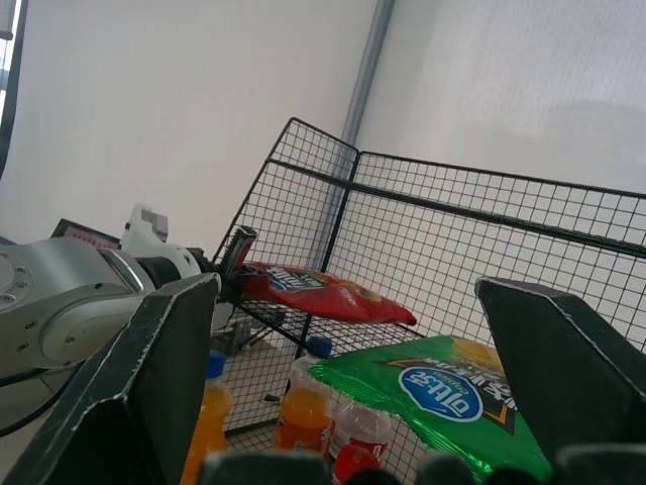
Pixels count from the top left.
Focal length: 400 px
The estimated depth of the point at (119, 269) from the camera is 239 mm.
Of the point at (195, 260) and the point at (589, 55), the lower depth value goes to the point at (195, 260).
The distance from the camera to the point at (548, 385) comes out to 75 mm.
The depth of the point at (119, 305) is 224 mm.
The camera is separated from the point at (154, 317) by 71 mm.
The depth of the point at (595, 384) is 64 mm.
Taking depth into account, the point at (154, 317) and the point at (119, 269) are 191 mm apart.
